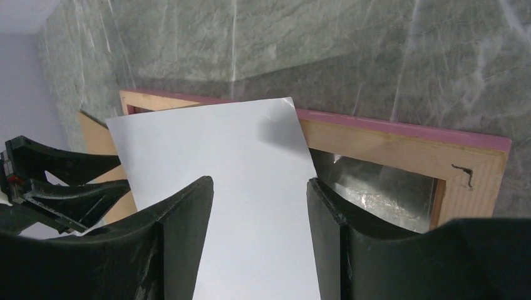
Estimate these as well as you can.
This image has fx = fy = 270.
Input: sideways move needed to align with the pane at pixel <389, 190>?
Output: Right: 6.7 cm
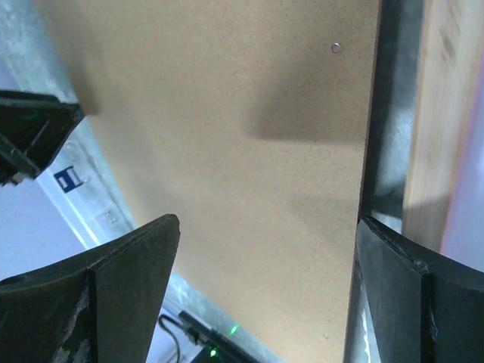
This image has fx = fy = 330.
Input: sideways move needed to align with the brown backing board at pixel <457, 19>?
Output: Right: 5.2 cm
